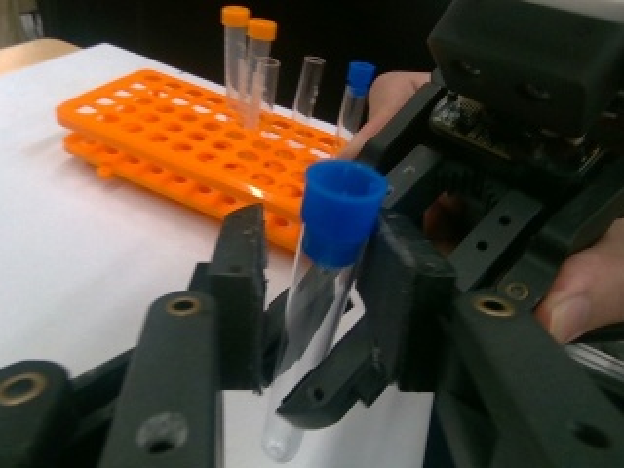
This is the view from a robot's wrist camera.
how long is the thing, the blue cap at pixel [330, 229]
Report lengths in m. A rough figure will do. About 0.02 meters
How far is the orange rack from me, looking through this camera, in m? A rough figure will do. About 0.33 meters
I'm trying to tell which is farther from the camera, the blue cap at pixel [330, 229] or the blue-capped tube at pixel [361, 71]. The blue-capped tube
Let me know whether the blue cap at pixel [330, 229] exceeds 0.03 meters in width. No
